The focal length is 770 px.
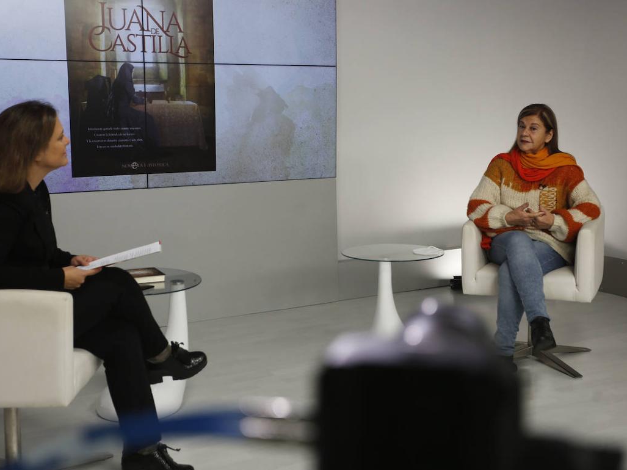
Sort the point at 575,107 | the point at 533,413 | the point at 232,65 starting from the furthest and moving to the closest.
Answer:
1. the point at 575,107
2. the point at 232,65
3. the point at 533,413

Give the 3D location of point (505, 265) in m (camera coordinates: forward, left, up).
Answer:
(4.02, -1.00, -0.16)

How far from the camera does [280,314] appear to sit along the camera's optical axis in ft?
17.1

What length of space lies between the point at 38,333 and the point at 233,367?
166 cm

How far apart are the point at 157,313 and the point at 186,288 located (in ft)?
5.38

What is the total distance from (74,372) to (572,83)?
186 inches

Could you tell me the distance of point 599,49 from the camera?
19.3 feet

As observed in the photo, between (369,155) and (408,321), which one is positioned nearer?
(408,321)

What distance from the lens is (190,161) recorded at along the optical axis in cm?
494

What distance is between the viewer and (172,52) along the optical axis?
4769 mm

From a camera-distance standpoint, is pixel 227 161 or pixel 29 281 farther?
pixel 227 161

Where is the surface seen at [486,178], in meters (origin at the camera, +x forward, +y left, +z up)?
(4.32, -0.97, 0.32)

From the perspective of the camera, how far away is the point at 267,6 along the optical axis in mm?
4987

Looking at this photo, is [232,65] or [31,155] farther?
[232,65]

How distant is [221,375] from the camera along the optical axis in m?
3.97

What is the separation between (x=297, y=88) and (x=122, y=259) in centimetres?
278

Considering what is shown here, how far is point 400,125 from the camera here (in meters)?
5.62

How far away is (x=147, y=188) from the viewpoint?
190 inches

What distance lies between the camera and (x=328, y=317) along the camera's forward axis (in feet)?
16.7

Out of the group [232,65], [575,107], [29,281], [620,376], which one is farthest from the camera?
[575,107]

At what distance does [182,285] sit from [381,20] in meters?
2.82

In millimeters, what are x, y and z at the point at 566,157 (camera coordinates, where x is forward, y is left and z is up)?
(4180, -1371, 422)

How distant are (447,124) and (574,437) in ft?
18.8
